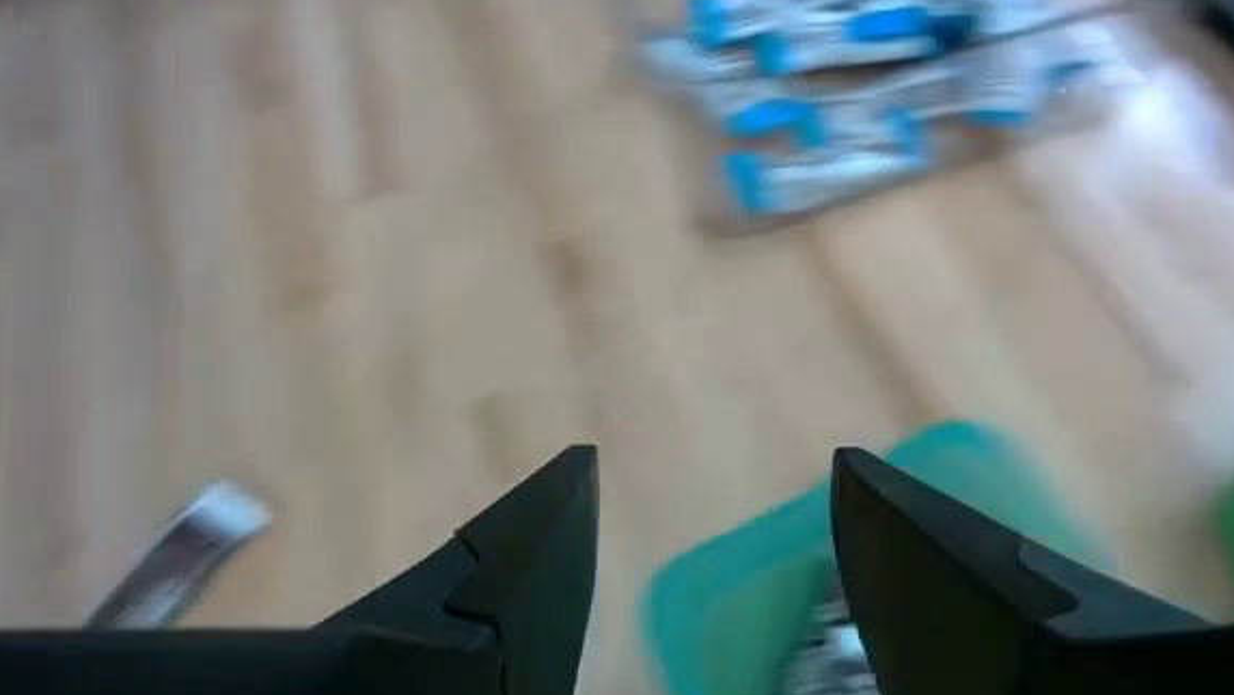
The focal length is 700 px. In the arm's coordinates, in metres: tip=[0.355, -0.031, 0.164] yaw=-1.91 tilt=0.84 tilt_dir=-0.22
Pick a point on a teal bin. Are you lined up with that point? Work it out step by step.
Teal bin: pixel (738, 588)
Where the gripper would land if lowered straight down: (755, 623)
Error right in the image ≈ -0.006 m
Error up in the image ≈ 0.013 m
Image right, in the arm's axes = (cos(yaw), sin(yaw)) = (cos(-1.91), sin(-1.91)) = (-0.333, -0.943)
Image up, in the arm's axes = (-sin(yaw), cos(yaw)) = (0.943, -0.333)
Move = error right · image right + error up · image up = -0.006 · (-0.333, -0.943) + 0.013 · (0.943, -0.333) = (0.014, 0.001) m
New position = tip + move = (0.355, -0.031) + (0.014, 0.001) = (0.369, -0.030) m
Distance to move = √(0.014² + 0.001²) = 0.014 m
Lined up (within 0.02 m)? 0.014 < 0.02, so yes
